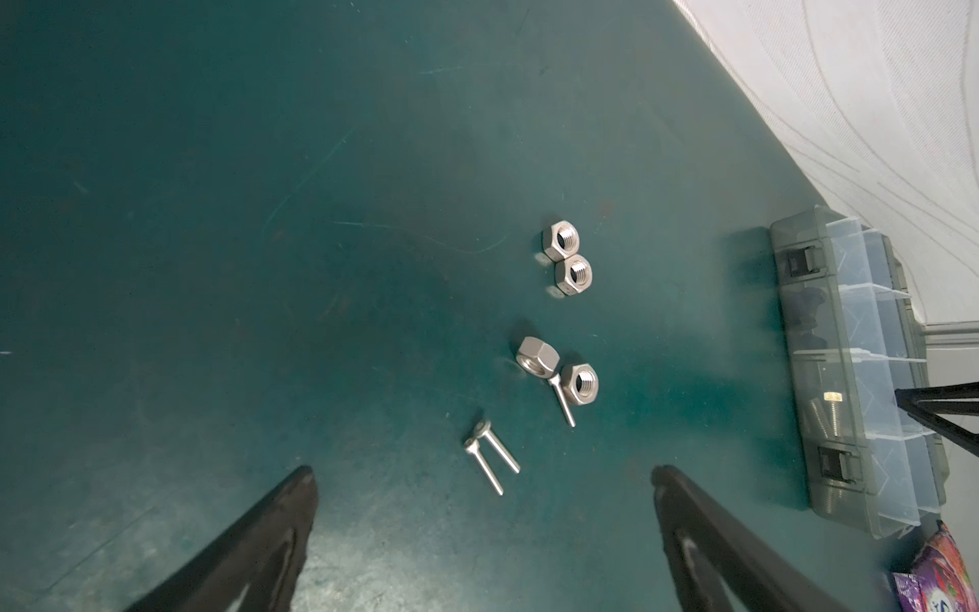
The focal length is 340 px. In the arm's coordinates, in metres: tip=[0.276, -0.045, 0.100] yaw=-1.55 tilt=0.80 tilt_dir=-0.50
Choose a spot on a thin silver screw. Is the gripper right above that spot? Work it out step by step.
Thin silver screw: pixel (470, 444)
Going straight down, the gripper lands at: (397, 439)
Offset right in the image ≈ 0.040 m
Offset up in the image ≈ -0.005 m
Image right, in the arm's axes = (cos(yaw), sin(yaw)) = (cos(-1.55), sin(-1.55)) = (0.021, -1.000)
Image up, in the arm's axes = (-sin(yaw), cos(yaw)) = (1.000, 0.021)
Move = offset right × image right + offset up × image up = 0.040 × (0.021, -1.000) + (-0.005) × (1.000, 0.021) = (-0.004, -0.040) m
Goal = tip + move = (0.276, -0.045) + (-0.004, -0.040) = (0.272, -0.085) m
Length of the move = √((-0.004)² + (-0.040)²) = 0.040 m
Lined up (within 0.02 m)? 0.040 ≥ 0.02, so no
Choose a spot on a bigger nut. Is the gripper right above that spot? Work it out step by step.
Bigger nut: pixel (572, 271)
Going straight down, the gripper lands at: (397, 439)
Offset right in the image ≈ 0.113 m
Offset up in the image ≈ 0.096 m
Image right, in the arm's axes = (cos(yaw), sin(yaw)) = (cos(-1.55), sin(-1.55)) = (0.021, -1.000)
Image up, in the arm's axes = (-sin(yaw), cos(yaw)) = (1.000, 0.021)
Move = offset right × image right + offset up × image up = 0.113 × (0.021, -1.000) + 0.096 × (1.000, 0.021) = (0.098, -0.111) m
Goal = tip + move = (0.276, -0.045) + (0.098, -0.111) = (0.374, -0.156) m
Length of the move = √(0.098² + (-0.111)²) = 0.148 m
Lined up (within 0.02 m)? 0.148 ≥ 0.02, so no
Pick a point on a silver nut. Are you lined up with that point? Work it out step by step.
Silver nut: pixel (538, 358)
Going straight down, the gripper lands at: (397, 439)
Offset right in the image ≈ 0.072 m
Offset up in the image ≈ 0.039 m
Image right, in the arm's axes = (cos(yaw), sin(yaw)) = (cos(-1.55), sin(-1.55)) = (0.021, -1.000)
Image up, in the arm's axes = (-sin(yaw), cos(yaw)) = (1.000, 0.021)
Move = offset right × image right + offset up × image up = 0.072 × (0.021, -1.000) + 0.039 × (1.000, 0.021) = (0.041, -0.071) m
Goal = tip + move = (0.276, -0.045) + (0.041, -0.071) = (0.317, -0.116) m
Length of the move = √(0.041² + (-0.071)²) = 0.082 m
Lined up (within 0.02 m)? 0.082 ≥ 0.02, so no
